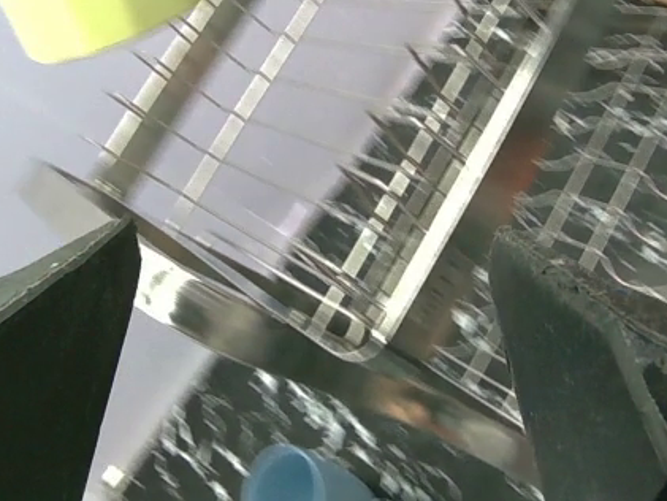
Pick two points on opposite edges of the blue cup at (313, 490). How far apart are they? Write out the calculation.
Physical size ≈ 11.5 cm
Endpoints: (241, 490), (369, 490)
Apparent size = 369 - 241 = 128 px
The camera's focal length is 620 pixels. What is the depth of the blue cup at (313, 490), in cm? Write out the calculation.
Distance = focal length · physical size / apparent size = 620 · 11.5 / 128 = 55.7 cm
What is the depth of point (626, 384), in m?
0.082
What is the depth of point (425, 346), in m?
0.211
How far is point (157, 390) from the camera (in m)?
0.759
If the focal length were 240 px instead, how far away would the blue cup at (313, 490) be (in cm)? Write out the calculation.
Distance = focal length · physical size / apparent size = 240 · 11.5 / 128 = 21.6 cm
